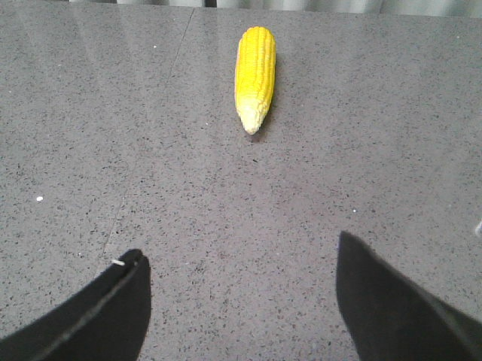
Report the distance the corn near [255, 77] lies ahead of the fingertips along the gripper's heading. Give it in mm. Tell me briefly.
Along the gripper's pointing direction, the corn near [255, 77] lies ahead of the fingertips by 334mm.
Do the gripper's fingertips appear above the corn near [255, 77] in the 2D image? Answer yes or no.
No.
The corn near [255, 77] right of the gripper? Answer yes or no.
Yes.
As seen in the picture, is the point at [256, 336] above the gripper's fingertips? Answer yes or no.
No.
